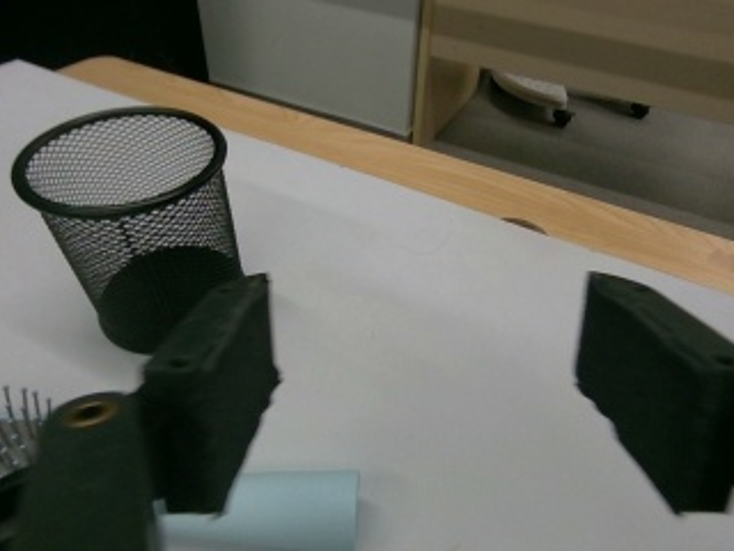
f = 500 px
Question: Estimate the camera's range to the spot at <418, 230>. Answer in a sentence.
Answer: From where the picture was taken, the spot at <418, 230> is about 34.9 cm away.

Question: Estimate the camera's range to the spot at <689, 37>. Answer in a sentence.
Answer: From where the picture was taken, the spot at <689, 37> is about 107.0 cm away.

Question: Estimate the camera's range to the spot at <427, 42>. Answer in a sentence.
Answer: From where the picture was taken, the spot at <427, 42> is about 135.4 cm away.

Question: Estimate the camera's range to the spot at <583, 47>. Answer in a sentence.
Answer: From where the picture was taken, the spot at <583, 47> is about 119.3 cm away.

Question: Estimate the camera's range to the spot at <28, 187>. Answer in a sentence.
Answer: From where the picture was taken, the spot at <28, 187> is about 20.9 cm away.

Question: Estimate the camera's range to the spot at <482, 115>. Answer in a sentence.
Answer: From where the picture was taken, the spot at <482, 115> is about 181.5 cm away.

